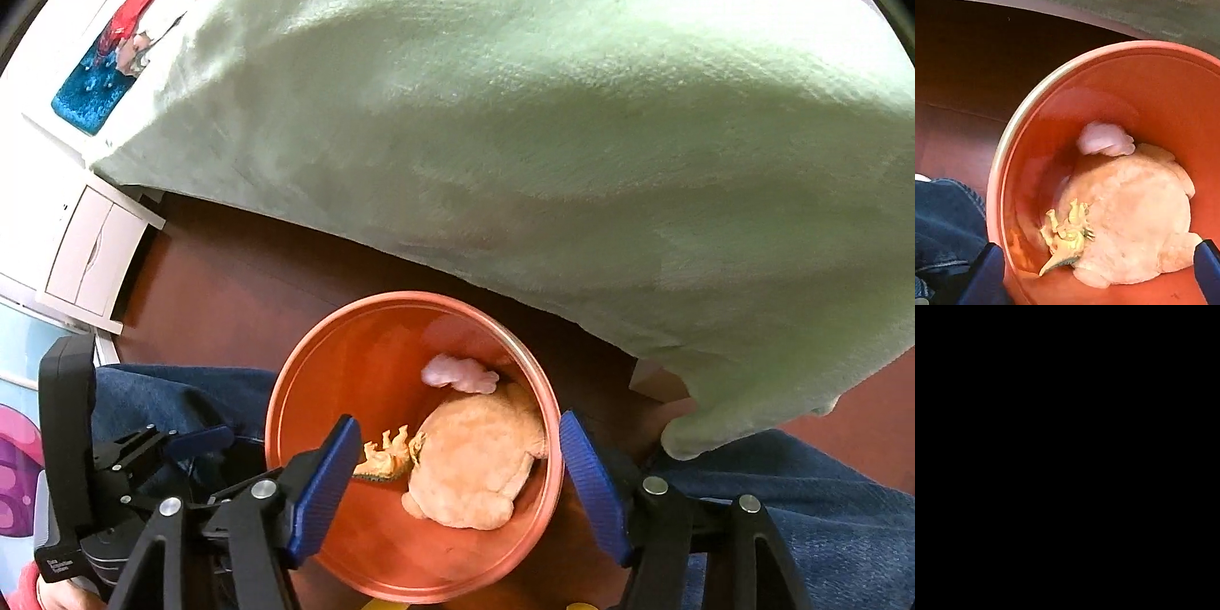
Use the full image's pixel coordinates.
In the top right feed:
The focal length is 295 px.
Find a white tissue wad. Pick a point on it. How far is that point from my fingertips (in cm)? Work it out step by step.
Where the fingertips would meet: pixel (1099, 248), depth ≈ 13.1 cm
White tissue wad: pixel (1103, 140), depth ≈ 32.0 cm
Ahead = object depth - fingertip depth = 32.0 - 13.1 = 18.9 cm
Right of the fingertips ≈ 0.5 cm
Down from the fingertips ≈ -6.8 cm
Straight-line distance = √(ahead² + right² + down²) = √(18.9² + 0.5² + (-6.8)²) = 20.1 cm
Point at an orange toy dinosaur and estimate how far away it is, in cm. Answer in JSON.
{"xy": [1067, 233], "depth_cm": 28.4}
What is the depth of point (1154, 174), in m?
0.339
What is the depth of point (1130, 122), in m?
0.326
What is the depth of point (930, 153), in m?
0.408
